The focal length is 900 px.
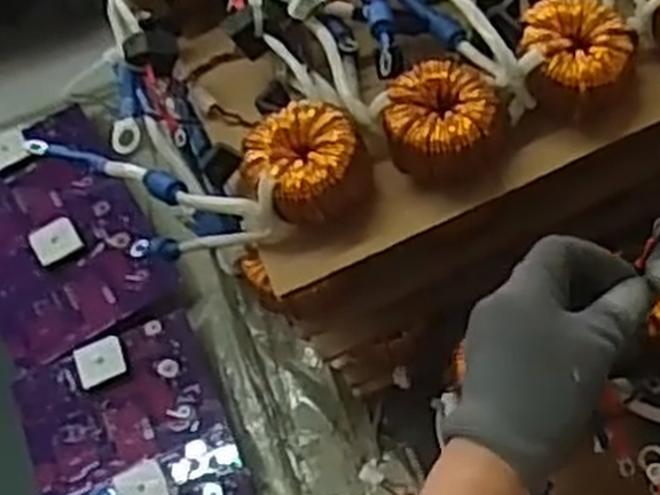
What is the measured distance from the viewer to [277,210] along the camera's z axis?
48.2cm

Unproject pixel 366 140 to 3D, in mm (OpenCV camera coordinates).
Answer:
(23, -57, 501)

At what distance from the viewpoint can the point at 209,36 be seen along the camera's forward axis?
0.58 m

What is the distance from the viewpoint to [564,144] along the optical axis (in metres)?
0.48

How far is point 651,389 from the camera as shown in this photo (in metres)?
0.48

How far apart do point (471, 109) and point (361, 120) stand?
61 millimetres

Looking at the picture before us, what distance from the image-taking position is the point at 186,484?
24.56 inches

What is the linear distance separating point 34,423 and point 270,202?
296 millimetres

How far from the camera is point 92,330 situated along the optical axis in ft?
2.31

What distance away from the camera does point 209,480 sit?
624 mm

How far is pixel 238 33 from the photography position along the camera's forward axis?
0.53 m

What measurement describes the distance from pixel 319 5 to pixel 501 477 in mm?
277

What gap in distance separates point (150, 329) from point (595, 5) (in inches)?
15.50

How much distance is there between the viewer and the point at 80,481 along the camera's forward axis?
649 millimetres

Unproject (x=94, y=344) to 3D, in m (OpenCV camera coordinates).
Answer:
(-0.154, 0.070, 0.687)

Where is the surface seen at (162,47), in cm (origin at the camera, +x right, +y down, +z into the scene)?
(-8.3, -10.6, 54.1)
